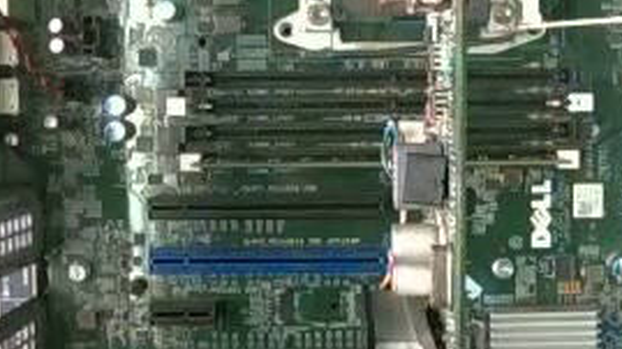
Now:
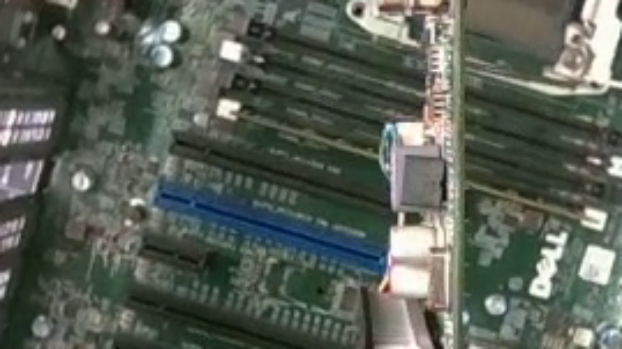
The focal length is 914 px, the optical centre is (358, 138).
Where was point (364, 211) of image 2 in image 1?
[352, 219]
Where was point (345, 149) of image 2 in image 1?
[313, 165]
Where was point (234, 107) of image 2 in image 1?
[195, 159]
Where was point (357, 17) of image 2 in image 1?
[287, 37]
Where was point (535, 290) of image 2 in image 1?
[536, 242]
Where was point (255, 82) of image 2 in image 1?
[209, 128]
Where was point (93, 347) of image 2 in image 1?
out of view
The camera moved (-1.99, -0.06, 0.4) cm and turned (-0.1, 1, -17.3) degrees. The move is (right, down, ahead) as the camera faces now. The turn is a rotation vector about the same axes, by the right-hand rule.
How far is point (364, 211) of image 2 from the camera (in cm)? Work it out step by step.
Same point in image 1: (352, 219)
Lens distortion: small
With the camera's turn undone = (352, 219) rotated by (0.1, -1, 17.3) degrees = (313, 210)
Shift in x = 313 − 364 = -51 px
Pixels from centre = 313 − 358 = -45 px
Depth = (focal length × move right − pixels from centre × move ahead) ÷ shift = (914 × (-1.99) − (-45) × 0.4) ÷ (-51) = (-1818.86 − (-18)) ÷ (-51) = -1800.86 ÷ (-51) = 35.3 cm
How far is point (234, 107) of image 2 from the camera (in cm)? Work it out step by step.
Same point in image 1: (195, 159)
Lens distortion: small
With the camera's turn undone = (195, 159) rotated by (0.1, -1, 17.3) degrees = (180, 106)
Shift in x = 180 − 234 = -54 px
Pixels from centre = 180 − 358 = -178 px
Depth = (focal length × move right − pixels from centre × move ahead) ÷ shift = (914 × (-1.99) − (-178) × 0.4) ÷ (-54) = (-1818.86 − (-71.2)) ÷ (-54) = -1747.66 ÷ (-54) = 32.4 cm
